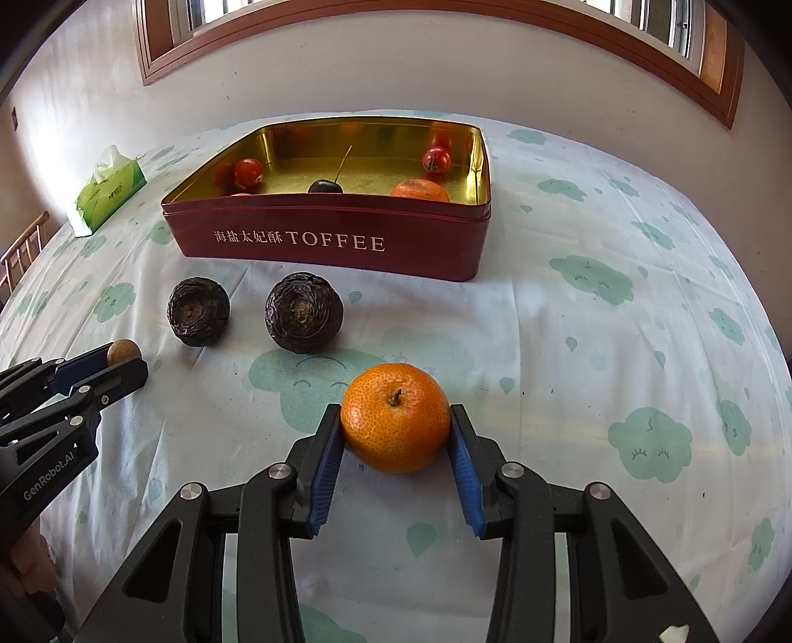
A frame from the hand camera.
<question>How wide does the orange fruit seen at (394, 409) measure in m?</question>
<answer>0.038 m</answer>
